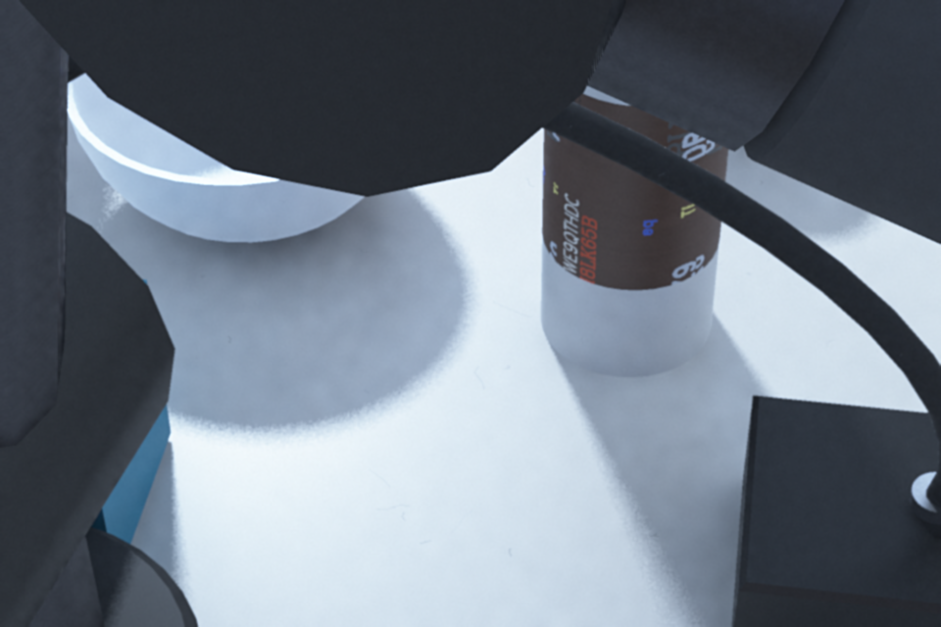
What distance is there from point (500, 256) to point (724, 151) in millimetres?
119

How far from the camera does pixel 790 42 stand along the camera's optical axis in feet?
0.900

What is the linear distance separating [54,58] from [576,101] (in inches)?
9.91

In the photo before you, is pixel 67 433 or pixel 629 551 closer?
pixel 67 433

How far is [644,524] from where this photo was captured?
64.1cm

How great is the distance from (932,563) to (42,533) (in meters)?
0.254

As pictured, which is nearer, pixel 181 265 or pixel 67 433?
pixel 67 433

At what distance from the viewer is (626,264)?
0.655m

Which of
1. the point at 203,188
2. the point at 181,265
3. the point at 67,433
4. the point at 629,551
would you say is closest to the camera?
the point at 67,433

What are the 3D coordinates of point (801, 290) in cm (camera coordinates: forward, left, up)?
(72.1, -11.8, 0.8)

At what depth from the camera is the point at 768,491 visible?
0.595m

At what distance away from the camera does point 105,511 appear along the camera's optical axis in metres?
0.604

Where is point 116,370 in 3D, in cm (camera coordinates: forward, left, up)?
(49.3, 8.6, -1.4)

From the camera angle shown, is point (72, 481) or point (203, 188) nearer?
point (72, 481)

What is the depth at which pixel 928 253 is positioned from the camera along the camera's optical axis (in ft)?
2.411

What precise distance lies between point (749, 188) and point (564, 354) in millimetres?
116

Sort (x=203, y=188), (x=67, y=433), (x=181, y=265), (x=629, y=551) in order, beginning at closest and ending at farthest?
(x=67, y=433), (x=629, y=551), (x=203, y=188), (x=181, y=265)

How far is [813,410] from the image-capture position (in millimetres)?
619

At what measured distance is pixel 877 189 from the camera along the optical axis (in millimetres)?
292

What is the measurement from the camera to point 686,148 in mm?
626

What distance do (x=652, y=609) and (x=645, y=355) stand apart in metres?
0.102

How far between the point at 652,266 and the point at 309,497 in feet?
0.438

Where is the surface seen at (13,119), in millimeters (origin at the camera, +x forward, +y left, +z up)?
(391, 88, 38)
